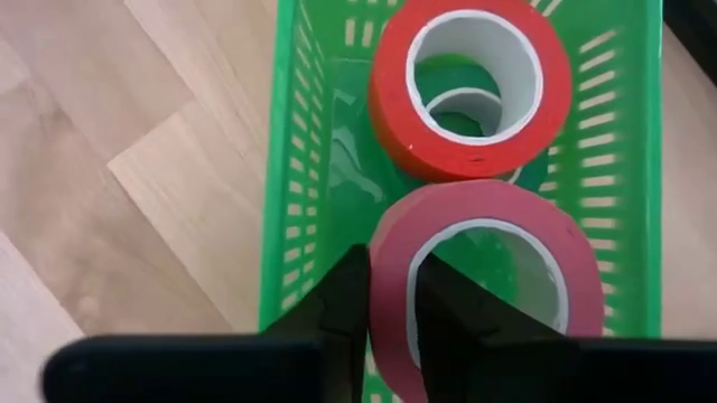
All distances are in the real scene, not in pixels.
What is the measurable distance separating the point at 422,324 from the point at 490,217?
3.2 centimetres

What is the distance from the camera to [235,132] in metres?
0.15

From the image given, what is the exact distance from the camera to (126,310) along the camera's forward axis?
0.15 meters

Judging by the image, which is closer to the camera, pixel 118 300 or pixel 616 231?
pixel 616 231

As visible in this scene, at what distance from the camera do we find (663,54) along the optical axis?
0.552 feet

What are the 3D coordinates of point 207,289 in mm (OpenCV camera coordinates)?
(-62, 36, 150)

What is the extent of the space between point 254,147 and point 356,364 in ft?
0.37

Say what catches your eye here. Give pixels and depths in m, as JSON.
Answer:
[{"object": "red tape roll", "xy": [471, 95], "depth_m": 0.129}, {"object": "pink tape roll", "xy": [492, 207], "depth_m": 0.094}]

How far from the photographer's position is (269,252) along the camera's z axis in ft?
0.32

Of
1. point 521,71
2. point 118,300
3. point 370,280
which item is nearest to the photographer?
point 370,280

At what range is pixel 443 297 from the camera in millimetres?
73

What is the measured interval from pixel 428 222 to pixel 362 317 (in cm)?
3.4

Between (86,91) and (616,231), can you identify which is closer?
(616,231)

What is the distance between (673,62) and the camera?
0.17m

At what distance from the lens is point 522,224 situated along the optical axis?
0.09 m

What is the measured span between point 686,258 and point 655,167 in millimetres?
88

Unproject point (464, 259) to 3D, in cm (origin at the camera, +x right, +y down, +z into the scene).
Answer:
(4.2, 2.2, 14.2)

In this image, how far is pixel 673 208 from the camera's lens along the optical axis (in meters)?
0.17
